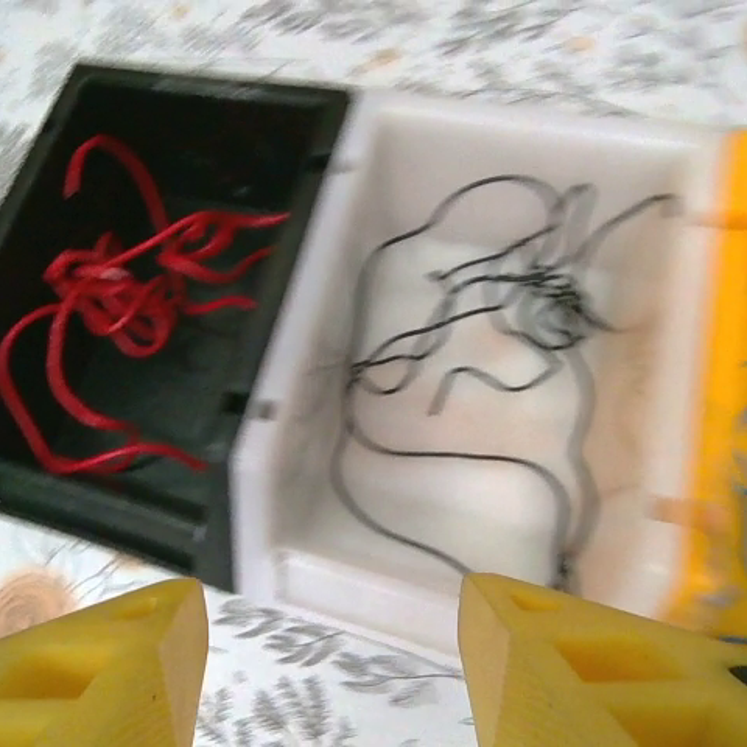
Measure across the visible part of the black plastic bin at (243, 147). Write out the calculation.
Physical span ≈ 17.9 cm
Edge pixels: (62, 530), (171, 74)
Apparent span = √((171 - 62)² + (530 - 74)²) = 469 px
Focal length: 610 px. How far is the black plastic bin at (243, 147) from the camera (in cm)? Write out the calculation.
Distance from the camera = focal length · physical span / apparent span = 610 · 17.9 / 469 = 23.3 cm
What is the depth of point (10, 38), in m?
0.38
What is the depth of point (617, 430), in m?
0.19
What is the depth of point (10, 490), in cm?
22.9
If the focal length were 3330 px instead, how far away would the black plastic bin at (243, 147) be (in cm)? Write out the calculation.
Distance from the camera = focal length · physical span / apparent span = 3330 · 17.9 / 469 = 127.1 cm
